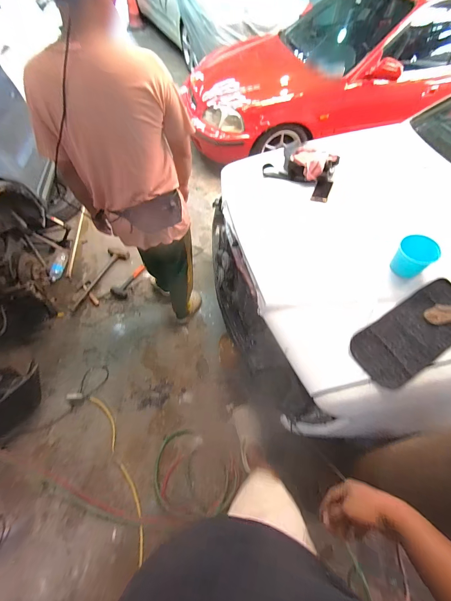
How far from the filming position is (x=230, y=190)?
1.37 meters

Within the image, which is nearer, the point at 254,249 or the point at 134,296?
the point at 254,249

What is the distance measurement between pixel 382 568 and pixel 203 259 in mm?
1938

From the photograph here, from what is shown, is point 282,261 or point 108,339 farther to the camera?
point 108,339

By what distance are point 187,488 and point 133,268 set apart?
143.8 centimetres

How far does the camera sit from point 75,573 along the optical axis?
109.8 centimetres

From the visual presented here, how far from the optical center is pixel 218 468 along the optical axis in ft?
4.22

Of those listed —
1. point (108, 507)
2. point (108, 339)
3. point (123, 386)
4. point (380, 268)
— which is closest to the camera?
point (380, 268)

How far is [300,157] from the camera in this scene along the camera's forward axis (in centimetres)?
122.7

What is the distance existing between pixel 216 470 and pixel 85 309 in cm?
127.4

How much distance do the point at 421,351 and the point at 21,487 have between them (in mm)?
1700

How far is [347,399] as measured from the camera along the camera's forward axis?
2.641 feet

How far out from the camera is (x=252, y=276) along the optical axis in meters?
1.04

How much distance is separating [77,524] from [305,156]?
192.6cm

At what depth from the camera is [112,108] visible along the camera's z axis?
32.44 inches

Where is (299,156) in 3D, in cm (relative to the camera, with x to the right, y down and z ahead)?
(35.0, -68.6, 123.1)

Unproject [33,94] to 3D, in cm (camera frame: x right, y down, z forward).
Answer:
(-58.4, -63.0, 80.0)

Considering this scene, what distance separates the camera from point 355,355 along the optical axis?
32.75 inches

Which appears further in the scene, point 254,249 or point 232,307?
point 232,307

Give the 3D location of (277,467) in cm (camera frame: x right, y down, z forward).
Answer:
(20.4, 64.6, 104.6)

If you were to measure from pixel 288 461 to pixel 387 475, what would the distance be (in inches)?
15.40

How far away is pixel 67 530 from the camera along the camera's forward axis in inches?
46.27

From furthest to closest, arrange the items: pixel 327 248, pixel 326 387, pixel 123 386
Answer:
pixel 123 386 > pixel 327 248 > pixel 326 387
